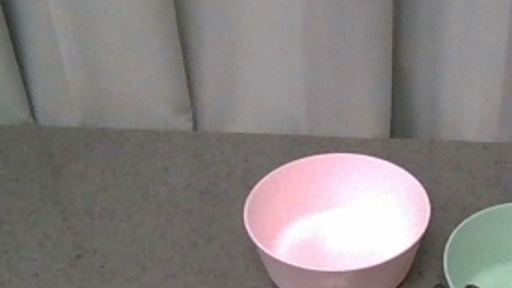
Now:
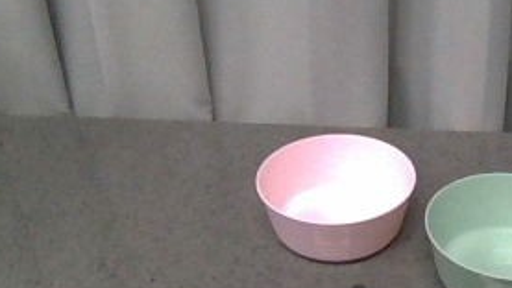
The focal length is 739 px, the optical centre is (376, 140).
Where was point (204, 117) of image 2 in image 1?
[183, 126]
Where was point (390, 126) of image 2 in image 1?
[394, 135]
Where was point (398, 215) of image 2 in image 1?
[410, 254]
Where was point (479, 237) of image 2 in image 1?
[504, 275]
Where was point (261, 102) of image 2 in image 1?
[248, 109]
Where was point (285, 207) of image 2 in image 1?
[277, 246]
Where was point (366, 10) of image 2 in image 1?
[368, 6]
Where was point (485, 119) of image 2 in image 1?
[501, 128]
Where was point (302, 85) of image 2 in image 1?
[294, 91]
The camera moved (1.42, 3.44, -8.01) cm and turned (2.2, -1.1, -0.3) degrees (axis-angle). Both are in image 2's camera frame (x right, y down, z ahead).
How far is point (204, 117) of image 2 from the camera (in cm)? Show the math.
Same point in image 1: (183, 126)
Lens distortion: small
With the camera's turn undone = (183, 126) rotated by (-2.2, 1.1, 0.3) degrees = (198, 153)
Disparity in y = 153 - 117 = 36 px
Pixels from centre = 153 - 140 = 13 px
Depth = (focal length × move down - pixels from centre × move ahead) / disparity = (739 × 3.44 - 13 × (-8.01)) / 36 = (2542.16 - (-104.13)) / 36 = 2646.29 / 36 = 73.5 cm
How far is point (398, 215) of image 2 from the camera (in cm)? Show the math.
Same point in image 1: (410, 254)
Lens distortion: small
With the camera's turn undone = (410, 254) rotated by (-2.2, 1.1, 0.3) degrees = (424, 284)
Disparity in y = 284 - 215 = 69 px
Pixels from centre = 284 - 140 = 144 px
Depth = (focal length × move down - pixels from centre × move ahead) / disparity = (739 × 3.44 - 144 × (-8.01)) / 69 = (2542.16 - (-1153.44)) / 69 = 3695.6 / 69 = 53.6 cm
